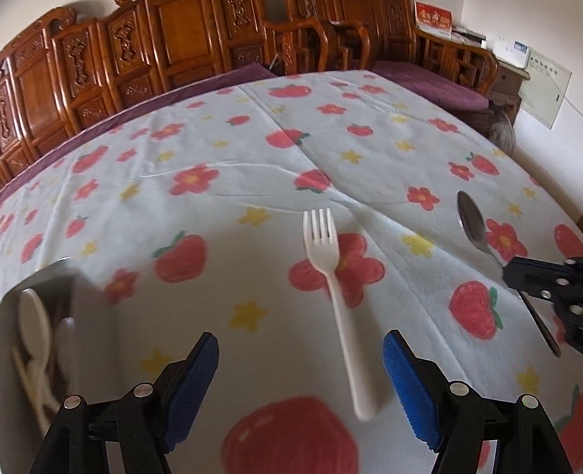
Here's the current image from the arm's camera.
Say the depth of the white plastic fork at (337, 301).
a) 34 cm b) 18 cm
b) 18 cm

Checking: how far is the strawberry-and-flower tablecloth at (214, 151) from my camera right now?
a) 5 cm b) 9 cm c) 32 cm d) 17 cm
c) 32 cm

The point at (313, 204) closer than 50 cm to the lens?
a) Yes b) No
a) Yes

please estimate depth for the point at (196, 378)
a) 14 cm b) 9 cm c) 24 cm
b) 9 cm

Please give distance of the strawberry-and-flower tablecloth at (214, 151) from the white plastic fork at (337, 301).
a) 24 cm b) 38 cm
a) 24 cm

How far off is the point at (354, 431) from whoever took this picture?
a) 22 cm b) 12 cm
b) 12 cm

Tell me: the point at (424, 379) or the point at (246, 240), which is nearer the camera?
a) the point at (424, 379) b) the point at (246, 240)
a) the point at (424, 379)

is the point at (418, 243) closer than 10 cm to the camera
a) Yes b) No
b) No

